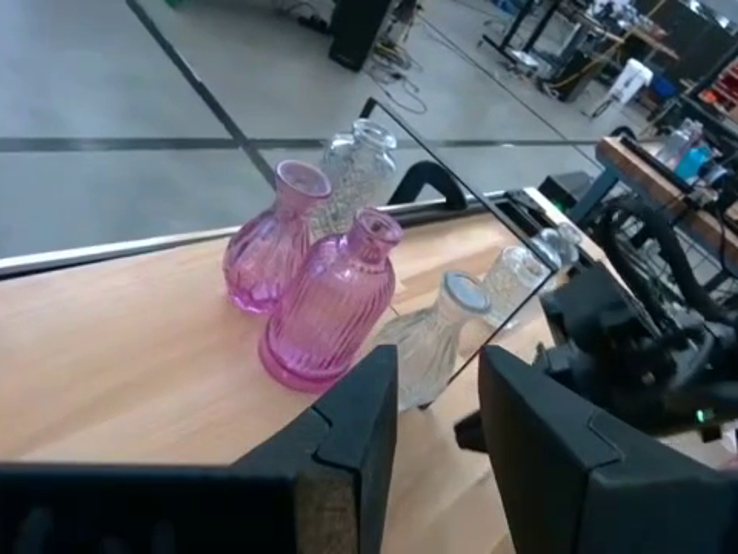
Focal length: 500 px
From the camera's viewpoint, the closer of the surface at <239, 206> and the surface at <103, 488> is the surface at <103, 488>.
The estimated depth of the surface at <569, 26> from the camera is 5.44 m.
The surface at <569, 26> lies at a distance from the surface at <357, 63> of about 3.23 m.
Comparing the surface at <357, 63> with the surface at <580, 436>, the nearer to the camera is the surface at <580, 436>.
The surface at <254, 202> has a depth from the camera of 1.99 m.
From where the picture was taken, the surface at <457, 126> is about 3.60 m away.
